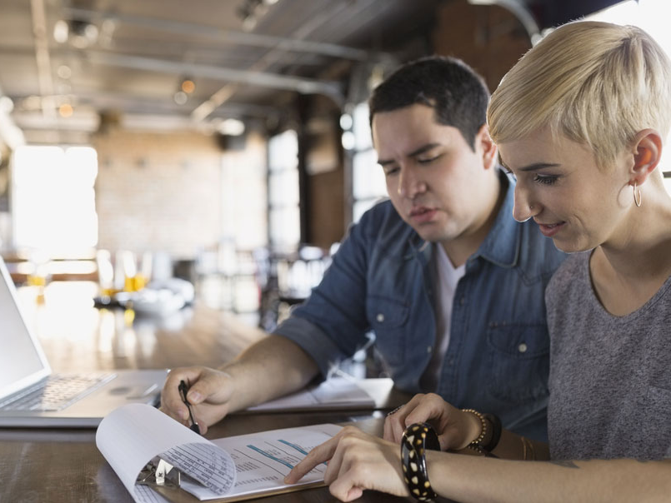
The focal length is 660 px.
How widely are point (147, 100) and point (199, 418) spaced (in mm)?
9186

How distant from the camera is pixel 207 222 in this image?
39.0 feet

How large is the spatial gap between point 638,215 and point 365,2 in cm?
542

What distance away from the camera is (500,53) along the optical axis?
203 inches

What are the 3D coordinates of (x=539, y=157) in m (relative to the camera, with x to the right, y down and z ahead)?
(0.26, -0.12, 0.83)

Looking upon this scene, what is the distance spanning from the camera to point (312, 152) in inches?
354

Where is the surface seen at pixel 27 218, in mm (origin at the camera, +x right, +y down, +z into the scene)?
(-5836, -625, 12636)

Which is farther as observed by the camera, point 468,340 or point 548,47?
point 468,340

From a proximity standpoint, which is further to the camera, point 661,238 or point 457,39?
point 457,39

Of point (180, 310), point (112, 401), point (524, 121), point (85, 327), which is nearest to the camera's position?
point (524, 121)

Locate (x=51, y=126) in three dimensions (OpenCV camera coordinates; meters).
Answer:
(-5.06, -2.22, 11.84)

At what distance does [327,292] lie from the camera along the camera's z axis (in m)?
1.62

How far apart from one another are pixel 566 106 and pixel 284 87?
8323mm

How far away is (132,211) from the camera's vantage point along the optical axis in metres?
11.5

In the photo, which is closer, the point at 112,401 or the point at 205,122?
the point at 112,401

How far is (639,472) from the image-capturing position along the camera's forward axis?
0.69m

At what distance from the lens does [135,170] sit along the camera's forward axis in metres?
11.5

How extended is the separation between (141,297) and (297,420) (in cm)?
161

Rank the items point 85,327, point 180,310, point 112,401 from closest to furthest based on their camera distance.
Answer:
point 112,401
point 85,327
point 180,310

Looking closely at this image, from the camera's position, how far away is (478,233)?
5.02 feet

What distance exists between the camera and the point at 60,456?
934mm

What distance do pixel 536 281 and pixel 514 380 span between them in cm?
21

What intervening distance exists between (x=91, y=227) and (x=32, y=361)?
11649 millimetres
